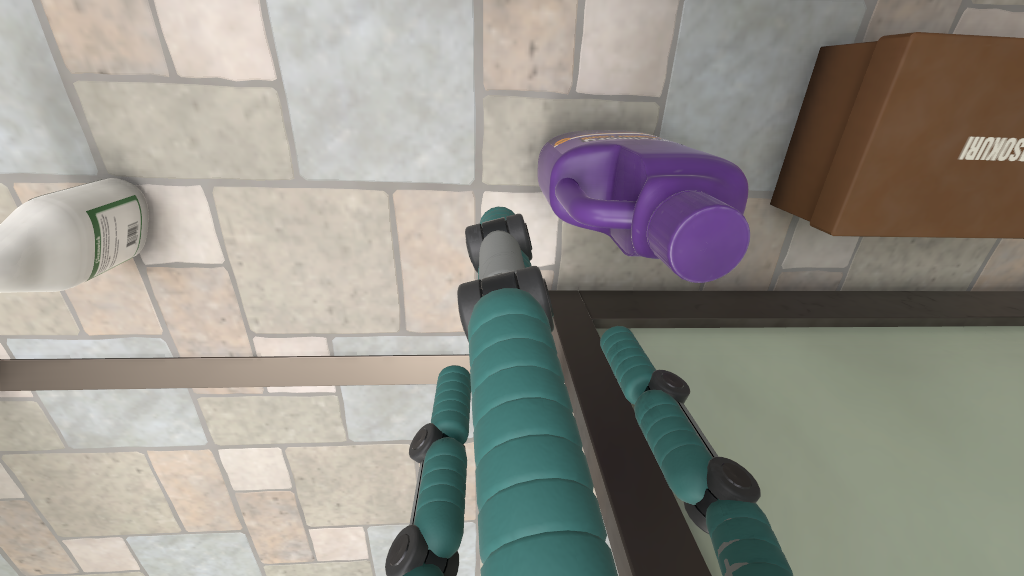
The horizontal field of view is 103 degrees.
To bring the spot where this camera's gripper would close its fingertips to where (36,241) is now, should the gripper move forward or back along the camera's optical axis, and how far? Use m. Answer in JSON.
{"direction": "forward", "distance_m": 0.218}

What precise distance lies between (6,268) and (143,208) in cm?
15.5

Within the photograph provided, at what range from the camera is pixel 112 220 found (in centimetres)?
46.3

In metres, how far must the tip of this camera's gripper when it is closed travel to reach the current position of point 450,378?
0.041

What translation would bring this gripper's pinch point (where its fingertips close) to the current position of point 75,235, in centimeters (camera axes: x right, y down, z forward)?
(-45.4, -7.3, 24.8)

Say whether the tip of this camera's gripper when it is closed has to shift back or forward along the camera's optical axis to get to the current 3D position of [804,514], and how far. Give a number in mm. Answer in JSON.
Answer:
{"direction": "forward", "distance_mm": 137}

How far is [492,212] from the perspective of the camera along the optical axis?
0.154 meters

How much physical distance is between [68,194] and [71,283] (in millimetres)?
95

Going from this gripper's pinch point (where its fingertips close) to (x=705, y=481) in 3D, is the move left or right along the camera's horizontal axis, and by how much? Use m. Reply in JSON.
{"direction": "right", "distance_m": 0.050}

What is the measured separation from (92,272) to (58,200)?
86mm

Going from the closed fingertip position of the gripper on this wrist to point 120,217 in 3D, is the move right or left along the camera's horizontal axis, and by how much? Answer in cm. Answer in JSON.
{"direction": "left", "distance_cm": 45.6}

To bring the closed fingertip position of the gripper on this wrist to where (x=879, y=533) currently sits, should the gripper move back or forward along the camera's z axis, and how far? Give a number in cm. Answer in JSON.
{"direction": "forward", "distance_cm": 12.5}

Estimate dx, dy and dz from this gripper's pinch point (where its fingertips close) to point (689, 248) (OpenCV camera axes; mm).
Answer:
(114, -46, 104)

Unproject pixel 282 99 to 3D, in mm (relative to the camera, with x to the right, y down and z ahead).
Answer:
(-264, -217, 474)

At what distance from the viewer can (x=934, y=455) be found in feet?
1.208

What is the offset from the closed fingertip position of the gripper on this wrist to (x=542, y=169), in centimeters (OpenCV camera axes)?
(2.9, -15.7, 30.5)

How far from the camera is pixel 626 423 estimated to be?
36.8 centimetres

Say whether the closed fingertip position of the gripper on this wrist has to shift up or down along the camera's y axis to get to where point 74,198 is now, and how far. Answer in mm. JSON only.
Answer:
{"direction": "up", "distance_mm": 112}

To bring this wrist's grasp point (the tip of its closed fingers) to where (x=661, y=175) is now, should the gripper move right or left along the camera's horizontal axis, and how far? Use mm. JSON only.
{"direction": "right", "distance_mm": 112}

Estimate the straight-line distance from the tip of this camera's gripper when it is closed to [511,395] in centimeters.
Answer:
11.5
